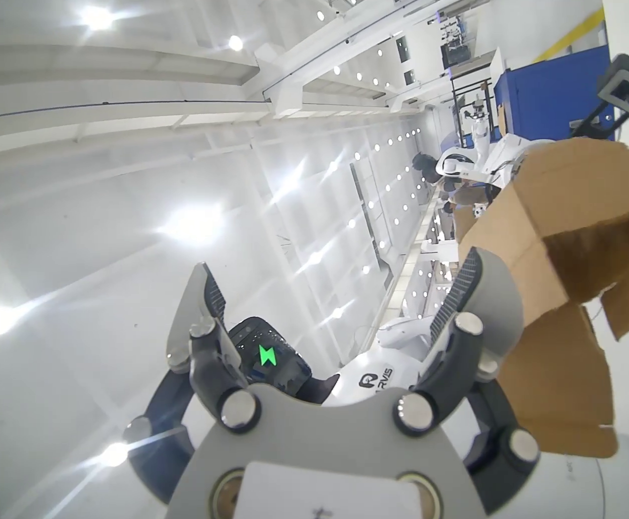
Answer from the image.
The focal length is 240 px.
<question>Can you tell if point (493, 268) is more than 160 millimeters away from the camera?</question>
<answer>no</answer>
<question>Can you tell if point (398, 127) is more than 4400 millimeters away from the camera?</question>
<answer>yes</answer>
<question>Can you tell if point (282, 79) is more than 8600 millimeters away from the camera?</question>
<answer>no</answer>
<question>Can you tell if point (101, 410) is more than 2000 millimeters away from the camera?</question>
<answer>yes</answer>
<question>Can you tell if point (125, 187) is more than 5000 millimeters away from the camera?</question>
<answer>no</answer>
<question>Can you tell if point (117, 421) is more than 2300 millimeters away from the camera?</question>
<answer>yes</answer>
